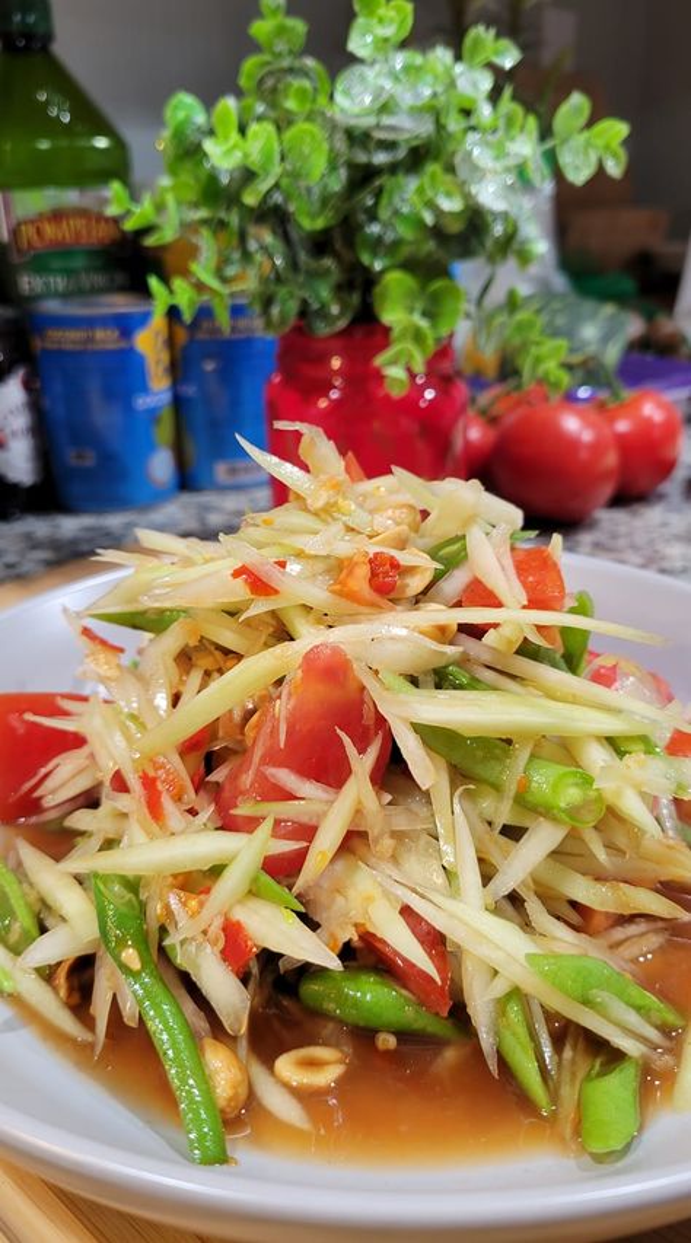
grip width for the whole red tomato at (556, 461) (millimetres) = 58
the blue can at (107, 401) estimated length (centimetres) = 10.0
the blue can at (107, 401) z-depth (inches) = 27.9
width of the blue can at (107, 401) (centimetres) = 6.1
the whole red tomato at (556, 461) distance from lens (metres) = 0.696
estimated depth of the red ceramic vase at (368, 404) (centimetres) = 61.2
